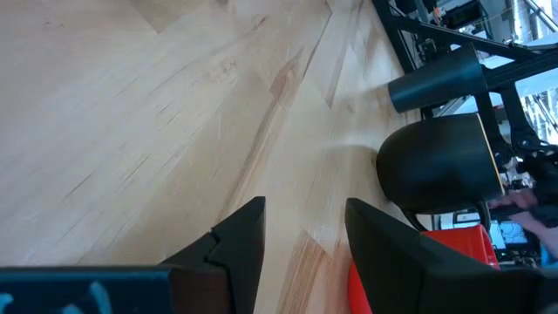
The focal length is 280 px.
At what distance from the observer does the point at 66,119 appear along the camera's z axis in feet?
0.313

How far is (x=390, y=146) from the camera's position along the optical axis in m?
0.309

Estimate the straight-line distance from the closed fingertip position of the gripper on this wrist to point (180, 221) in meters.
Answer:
0.054

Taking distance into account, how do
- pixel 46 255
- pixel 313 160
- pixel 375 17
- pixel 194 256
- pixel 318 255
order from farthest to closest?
pixel 375 17, pixel 313 160, pixel 318 255, pixel 46 255, pixel 194 256

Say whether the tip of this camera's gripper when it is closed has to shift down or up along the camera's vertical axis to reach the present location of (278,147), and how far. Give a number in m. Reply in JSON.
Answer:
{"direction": "up", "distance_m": 0.027}

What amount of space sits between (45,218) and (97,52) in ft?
0.212

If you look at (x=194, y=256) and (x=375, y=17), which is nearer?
(x=194, y=256)

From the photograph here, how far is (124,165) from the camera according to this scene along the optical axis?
107 mm

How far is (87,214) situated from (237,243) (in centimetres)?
5.9

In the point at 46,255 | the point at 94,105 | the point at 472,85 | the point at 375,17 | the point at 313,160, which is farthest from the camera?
the point at 375,17

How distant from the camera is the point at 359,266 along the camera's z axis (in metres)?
0.092

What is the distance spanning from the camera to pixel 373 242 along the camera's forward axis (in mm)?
81

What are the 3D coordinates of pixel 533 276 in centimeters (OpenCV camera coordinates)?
(3.3, 1.5, 3.6)

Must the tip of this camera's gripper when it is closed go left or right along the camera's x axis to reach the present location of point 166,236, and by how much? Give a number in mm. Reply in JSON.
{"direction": "left", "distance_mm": 56}

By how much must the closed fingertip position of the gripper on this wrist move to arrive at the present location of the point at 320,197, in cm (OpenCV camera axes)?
(1.9, 0.9, 10.5)

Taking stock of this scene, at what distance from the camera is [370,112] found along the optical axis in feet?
1.213

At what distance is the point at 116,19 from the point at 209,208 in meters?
0.091

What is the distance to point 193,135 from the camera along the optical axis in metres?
0.136

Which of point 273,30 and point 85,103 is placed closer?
point 85,103

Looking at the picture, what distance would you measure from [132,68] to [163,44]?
2.4 centimetres

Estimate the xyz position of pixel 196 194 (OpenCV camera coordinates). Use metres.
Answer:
(-0.039, 0.016, 0.129)

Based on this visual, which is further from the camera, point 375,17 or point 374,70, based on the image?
point 375,17

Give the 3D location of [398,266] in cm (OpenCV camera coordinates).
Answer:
(2.8, 2.6, 6.9)

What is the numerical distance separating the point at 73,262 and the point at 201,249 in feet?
0.173

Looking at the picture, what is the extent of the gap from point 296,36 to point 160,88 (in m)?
0.162

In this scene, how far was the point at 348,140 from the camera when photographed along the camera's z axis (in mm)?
286

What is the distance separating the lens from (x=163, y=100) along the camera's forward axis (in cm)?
12.7
